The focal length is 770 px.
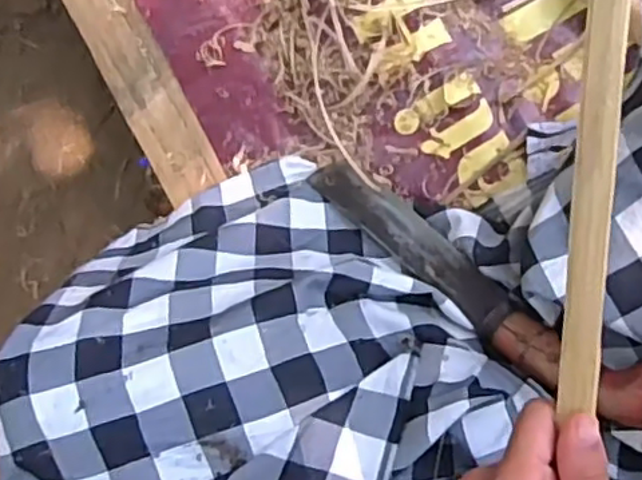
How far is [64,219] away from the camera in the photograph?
1214 mm

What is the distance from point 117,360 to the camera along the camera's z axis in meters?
0.512

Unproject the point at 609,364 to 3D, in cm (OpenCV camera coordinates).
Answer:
(19.3, 8.3, 50.0)

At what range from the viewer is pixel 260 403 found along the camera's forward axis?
499 mm

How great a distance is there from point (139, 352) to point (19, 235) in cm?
80.3

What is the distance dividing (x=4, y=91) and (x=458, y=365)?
38.14 inches

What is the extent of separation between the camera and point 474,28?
0.630m

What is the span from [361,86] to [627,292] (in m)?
0.294

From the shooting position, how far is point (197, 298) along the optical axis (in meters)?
0.547

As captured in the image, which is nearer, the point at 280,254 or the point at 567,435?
the point at 567,435

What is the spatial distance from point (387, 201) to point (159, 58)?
254 millimetres

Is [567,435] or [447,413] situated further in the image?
[447,413]

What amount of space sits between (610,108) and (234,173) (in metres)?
0.449

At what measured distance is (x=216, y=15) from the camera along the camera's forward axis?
0.696 metres

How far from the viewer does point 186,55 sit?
27.81 inches

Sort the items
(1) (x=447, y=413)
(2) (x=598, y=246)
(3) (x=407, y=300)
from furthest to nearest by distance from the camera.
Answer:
1. (3) (x=407, y=300)
2. (1) (x=447, y=413)
3. (2) (x=598, y=246)

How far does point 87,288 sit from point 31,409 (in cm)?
11.2

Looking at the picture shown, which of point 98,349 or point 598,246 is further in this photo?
point 98,349

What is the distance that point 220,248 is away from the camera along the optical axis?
61.0cm

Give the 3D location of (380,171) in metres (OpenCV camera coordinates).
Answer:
(0.052, -0.059, 0.660)

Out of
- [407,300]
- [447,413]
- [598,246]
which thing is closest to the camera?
[598,246]

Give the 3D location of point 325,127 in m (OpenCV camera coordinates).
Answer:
(0.005, -0.098, 0.673)

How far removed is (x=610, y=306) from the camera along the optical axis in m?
0.461
